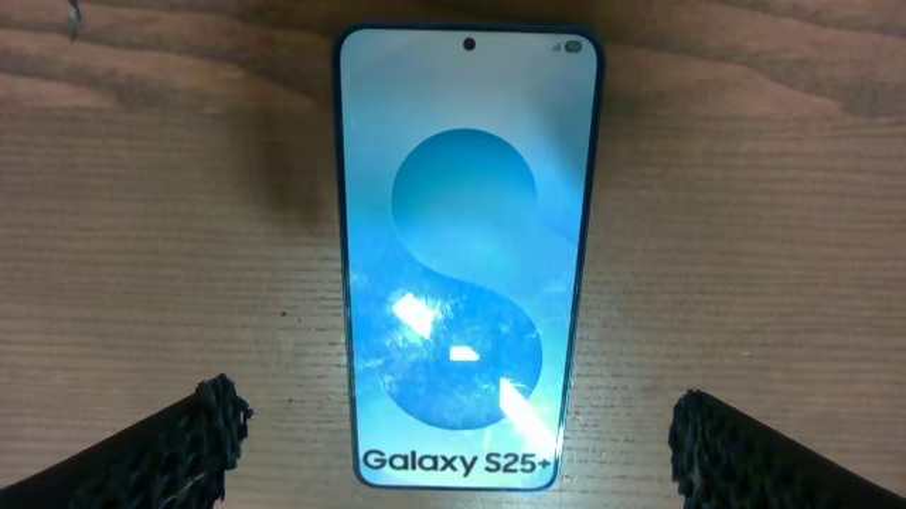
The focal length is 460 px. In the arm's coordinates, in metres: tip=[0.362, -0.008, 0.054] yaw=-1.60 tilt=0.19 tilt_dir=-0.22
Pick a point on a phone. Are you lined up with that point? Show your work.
Phone: pixel (467, 99)
Spot straight below the gripper: (447, 313)
Gap right in the image ≈ 0.005 m
Gap up in the image ≈ 0.066 m
Image right, in the arm's axes = (cos(yaw), sin(yaw)) = (cos(-1.60), sin(-1.60)) = (-0.029, -1.000)
Image up, in the arm's axes = (-sin(yaw), cos(yaw)) = (1.000, -0.029)
Move = gap right × image right + gap up × image up = 0.005 × (-0.029, -1.000) + 0.066 × (1.000, -0.029) = (0.066, -0.007) m
Target = tip + move = (0.362, -0.008) + (0.066, -0.007) = (0.428, -0.015) m
Distance to move = √(0.066² + (-0.007)²) = 0.066 m
Lined up (within 0.02 m)? 0.066 ≥ 0.02, so no
